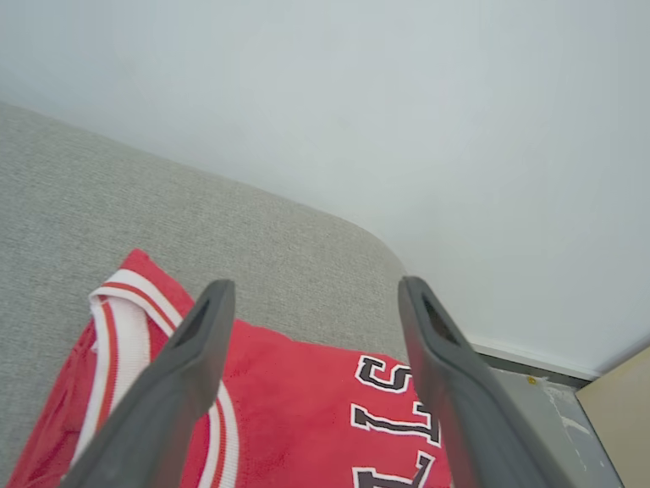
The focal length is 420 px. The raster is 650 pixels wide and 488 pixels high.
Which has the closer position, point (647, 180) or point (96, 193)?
point (96, 193)

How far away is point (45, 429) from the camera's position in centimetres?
15.9

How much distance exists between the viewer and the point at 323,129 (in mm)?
518

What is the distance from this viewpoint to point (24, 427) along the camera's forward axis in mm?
161

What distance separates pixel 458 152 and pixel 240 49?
293 millimetres

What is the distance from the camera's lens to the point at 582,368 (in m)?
0.90

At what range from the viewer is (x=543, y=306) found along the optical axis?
2.478ft

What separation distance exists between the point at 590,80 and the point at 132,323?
1.848ft

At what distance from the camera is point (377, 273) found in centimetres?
39.0

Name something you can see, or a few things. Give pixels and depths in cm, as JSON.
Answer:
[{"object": "jersey", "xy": [297, 424], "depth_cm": 19.0}]

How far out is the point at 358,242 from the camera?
0.41 m

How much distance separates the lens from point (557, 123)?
0.53m

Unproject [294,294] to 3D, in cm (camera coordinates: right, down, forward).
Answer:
(-2.3, 3.7, 30.0)

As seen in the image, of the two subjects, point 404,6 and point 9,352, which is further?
point 404,6

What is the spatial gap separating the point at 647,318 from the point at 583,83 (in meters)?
0.57

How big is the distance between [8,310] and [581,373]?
1044mm

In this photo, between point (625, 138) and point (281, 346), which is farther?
point (625, 138)

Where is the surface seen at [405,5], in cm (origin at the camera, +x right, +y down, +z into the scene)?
(8.3, -24.6, 44.3)
